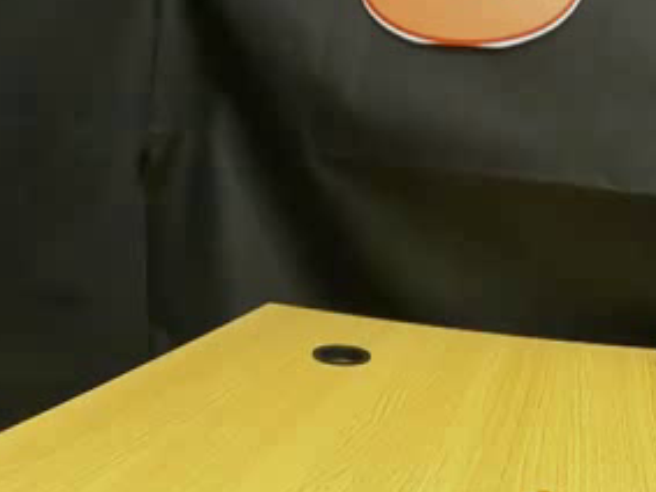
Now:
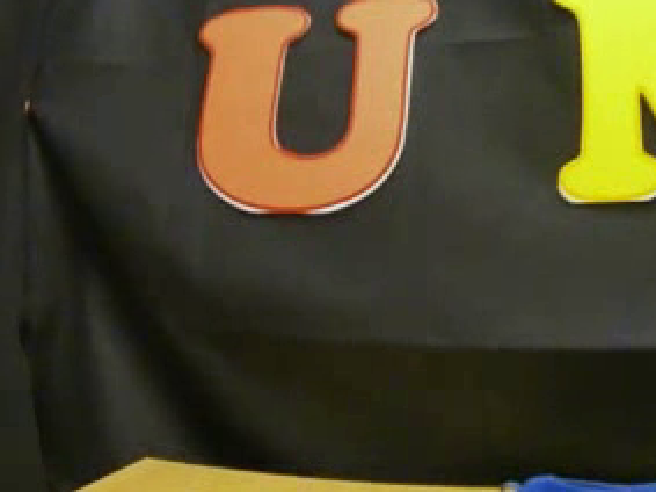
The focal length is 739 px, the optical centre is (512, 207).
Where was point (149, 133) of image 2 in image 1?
out of view
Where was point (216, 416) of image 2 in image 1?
[347, 253]
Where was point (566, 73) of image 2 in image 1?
out of view
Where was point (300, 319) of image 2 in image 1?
[460, 158]
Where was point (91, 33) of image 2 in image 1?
out of view
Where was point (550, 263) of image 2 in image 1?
out of view
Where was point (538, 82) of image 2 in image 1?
out of view
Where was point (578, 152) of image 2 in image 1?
out of view
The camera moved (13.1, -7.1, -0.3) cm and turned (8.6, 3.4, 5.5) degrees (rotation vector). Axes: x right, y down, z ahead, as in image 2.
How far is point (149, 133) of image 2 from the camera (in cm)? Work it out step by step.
In image 1: out of view, so can't triangulate
Estimated depth ~ 84.0 cm
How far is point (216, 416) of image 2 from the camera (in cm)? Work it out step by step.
In image 1: (347, 253)
Lens distortion: too large to triangulate
Estimated depth ~ 79.6 cm
